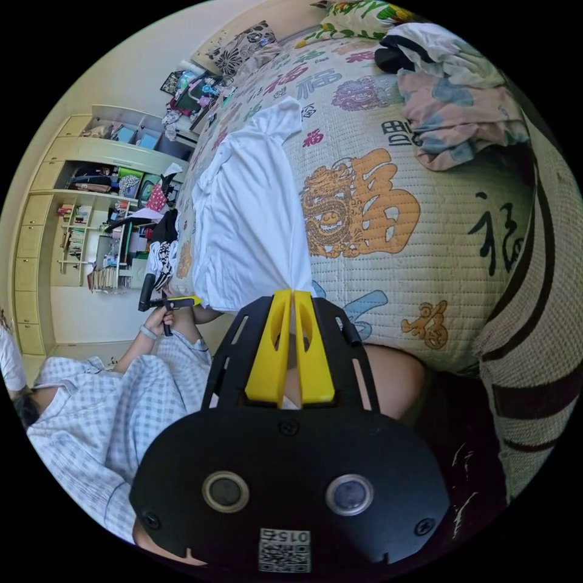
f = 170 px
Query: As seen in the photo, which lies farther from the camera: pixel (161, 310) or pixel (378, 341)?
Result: pixel (161, 310)
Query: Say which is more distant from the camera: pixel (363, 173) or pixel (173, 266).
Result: pixel (173, 266)
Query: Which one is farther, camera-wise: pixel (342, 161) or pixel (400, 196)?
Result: pixel (342, 161)
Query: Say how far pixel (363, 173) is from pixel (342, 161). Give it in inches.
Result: 1.9 inches
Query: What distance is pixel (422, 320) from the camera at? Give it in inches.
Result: 6.1 inches
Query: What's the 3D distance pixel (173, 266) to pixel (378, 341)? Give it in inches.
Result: 33.3 inches
